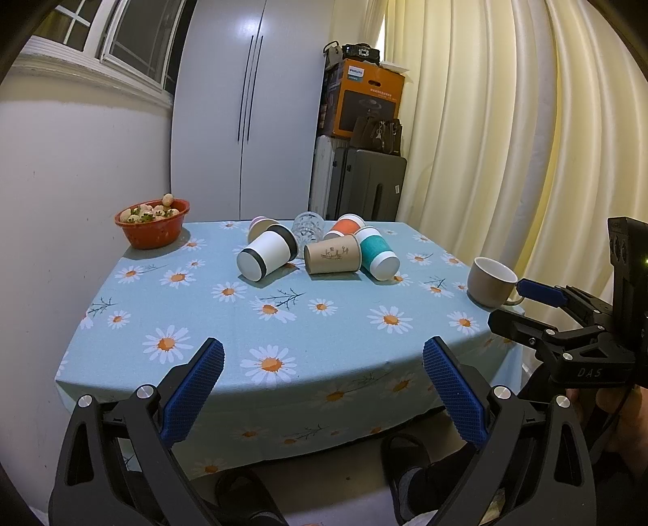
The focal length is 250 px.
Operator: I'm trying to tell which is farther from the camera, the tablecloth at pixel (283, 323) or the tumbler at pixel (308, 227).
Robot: The tumbler
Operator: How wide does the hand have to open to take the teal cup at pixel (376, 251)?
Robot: About 5.8 centimetres
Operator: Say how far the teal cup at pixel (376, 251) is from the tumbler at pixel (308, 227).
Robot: About 13.8 centimetres
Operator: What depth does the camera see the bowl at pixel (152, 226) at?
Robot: About 39.6 centimetres
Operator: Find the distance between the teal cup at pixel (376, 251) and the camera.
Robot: About 43.4 centimetres
